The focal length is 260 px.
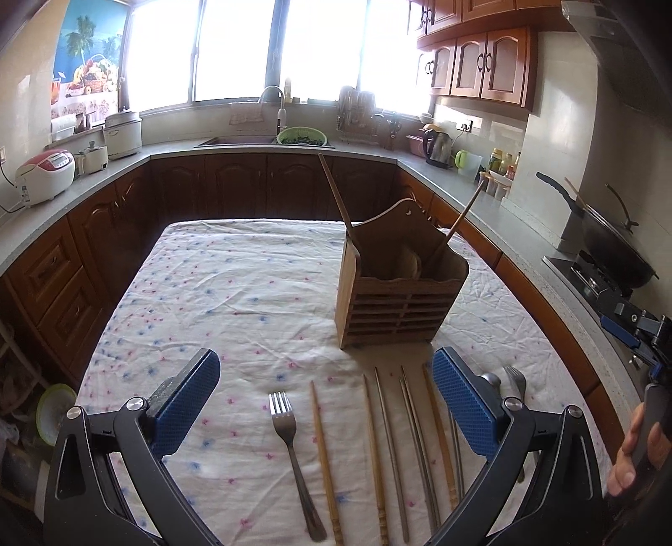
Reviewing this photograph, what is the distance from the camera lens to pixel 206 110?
148.5 centimetres

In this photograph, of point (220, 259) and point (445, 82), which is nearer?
point (220, 259)

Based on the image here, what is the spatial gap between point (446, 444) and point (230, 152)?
1458 millimetres

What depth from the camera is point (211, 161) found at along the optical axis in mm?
1231

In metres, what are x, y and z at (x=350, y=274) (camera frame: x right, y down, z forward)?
(0.029, -0.001, 0.286)

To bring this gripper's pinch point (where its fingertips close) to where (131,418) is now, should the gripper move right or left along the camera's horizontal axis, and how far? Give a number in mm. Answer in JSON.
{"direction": "left", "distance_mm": 58}

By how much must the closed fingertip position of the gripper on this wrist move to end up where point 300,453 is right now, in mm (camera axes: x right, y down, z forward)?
(-23, 145, 87)

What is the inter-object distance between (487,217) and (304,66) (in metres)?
1.77

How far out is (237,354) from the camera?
307 mm

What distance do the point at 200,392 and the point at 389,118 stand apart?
1878mm

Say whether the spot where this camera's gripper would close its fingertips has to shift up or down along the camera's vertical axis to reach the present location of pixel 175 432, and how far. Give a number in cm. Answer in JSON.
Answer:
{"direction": "down", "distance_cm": 1.7}

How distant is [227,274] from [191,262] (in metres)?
0.09

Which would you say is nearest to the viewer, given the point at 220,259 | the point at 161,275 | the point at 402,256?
the point at 402,256

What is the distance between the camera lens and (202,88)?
151.4 cm

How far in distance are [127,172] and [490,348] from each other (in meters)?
1.54

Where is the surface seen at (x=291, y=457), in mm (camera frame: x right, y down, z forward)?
(-32, 182, 212)

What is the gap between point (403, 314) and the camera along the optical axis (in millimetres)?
311

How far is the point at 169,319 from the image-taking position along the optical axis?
334mm

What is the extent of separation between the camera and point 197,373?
85mm

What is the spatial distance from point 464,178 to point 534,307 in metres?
1.01

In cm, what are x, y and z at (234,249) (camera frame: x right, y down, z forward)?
(-17.9, -5.4, 50.3)

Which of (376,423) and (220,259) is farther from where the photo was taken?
(220,259)

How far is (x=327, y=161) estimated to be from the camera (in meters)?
1.32

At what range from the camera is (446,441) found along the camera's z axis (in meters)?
0.23

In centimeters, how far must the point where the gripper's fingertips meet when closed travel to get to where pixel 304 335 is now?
22.4

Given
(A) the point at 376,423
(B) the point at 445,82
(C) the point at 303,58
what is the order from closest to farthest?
(A) the point at 376,423 → (B) the point at 445,82 → (C) the point at 303,58

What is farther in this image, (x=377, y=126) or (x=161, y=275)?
(x=377, y=126)
